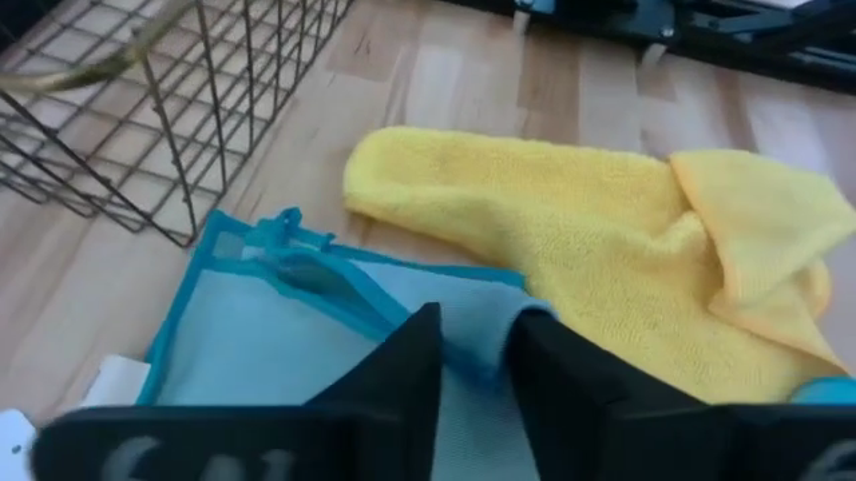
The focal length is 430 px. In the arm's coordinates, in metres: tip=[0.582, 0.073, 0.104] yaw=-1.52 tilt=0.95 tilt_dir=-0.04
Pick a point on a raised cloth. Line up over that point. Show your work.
Raised cloth: at (471, 350)
Where the gripper would land: (472, 320)
Offset right in the picture ≈ -0.003 m
Offset up in the picture ≈ -0.011 m
Picture right, in the arm's axes = (cos(yaw), sin(yaw)) = (cos(-1.52), sin(-1.52)) = (0.051, -0.999)
Picture up, in the arm's axes = (-sin(yaw), cos(yaw)) = (0.999, 0.051)
Move = offset right · picture right + offset up · picture up = -0.003 · (0.051, -0.999) + (-0.011) · (0.999, 0.051) = (-0.011, 0.002) m
Target = tip + move = (0.582, 0.073) + (-0.011, 0.002) = (0.571, 0.075) m
Distance to move = √((-0.011)² + 0.002²) = 0.011 m
Lined up to begin with (within 0.02 m)? 0.011 < 0.02, so yes
